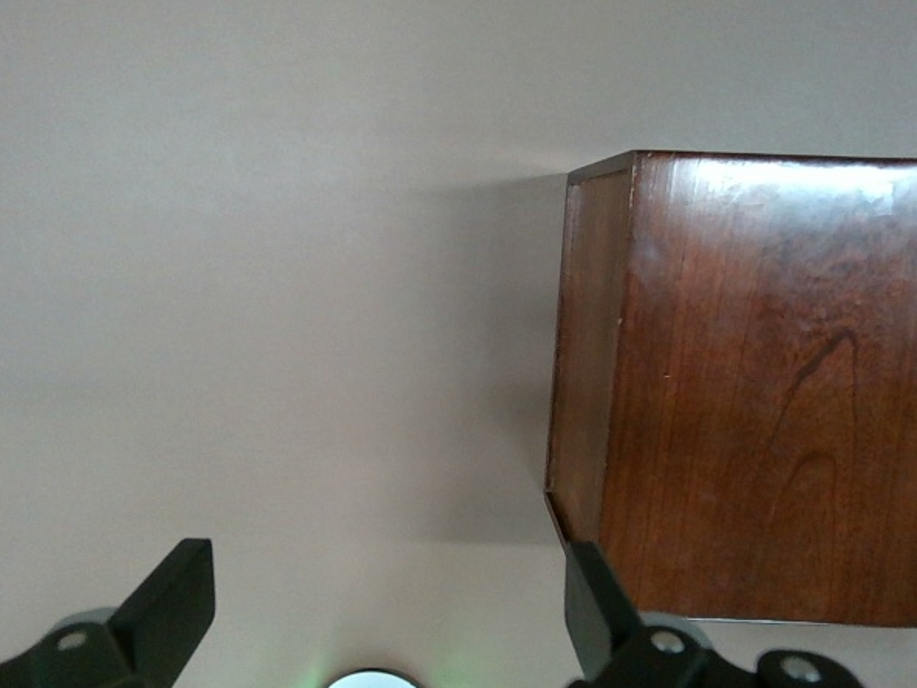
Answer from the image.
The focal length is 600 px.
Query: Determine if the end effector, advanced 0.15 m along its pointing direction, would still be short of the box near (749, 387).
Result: Yes
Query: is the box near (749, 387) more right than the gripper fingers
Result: Yes
